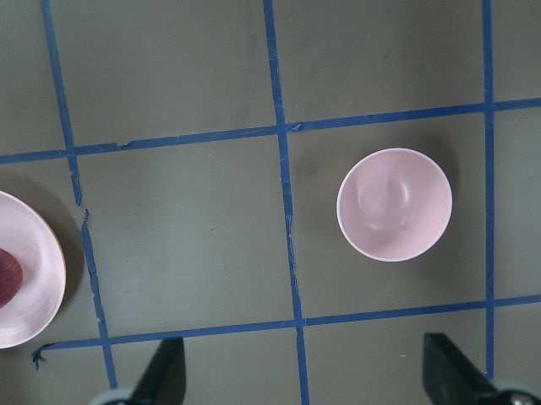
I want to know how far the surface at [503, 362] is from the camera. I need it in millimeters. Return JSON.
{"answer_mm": 492}
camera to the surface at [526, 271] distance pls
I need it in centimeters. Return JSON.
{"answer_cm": 47.1}
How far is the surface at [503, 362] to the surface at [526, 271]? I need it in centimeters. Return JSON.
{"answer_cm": 12.2}
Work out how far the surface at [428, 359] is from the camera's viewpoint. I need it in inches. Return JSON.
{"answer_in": 5.6}
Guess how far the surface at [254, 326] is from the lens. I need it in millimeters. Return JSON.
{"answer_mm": 484}
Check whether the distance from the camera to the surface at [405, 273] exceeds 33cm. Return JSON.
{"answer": true}
